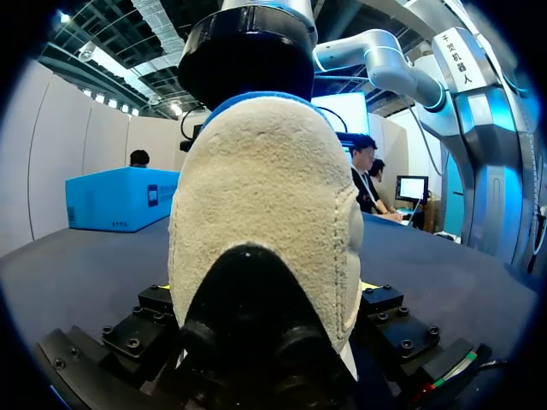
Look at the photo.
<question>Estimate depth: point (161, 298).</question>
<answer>2.4 inches</answer>
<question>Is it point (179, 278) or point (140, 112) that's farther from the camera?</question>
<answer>point (140, 112)</answer>
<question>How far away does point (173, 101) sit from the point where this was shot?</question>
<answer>155.1 inches</answer>
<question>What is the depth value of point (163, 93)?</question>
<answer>139.2 inches</answer>
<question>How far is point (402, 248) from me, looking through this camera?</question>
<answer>9.0 inches</answer>
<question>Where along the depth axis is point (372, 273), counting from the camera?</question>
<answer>6.8 inches</answer>
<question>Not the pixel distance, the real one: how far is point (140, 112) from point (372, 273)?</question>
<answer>236.2 inches</answer>
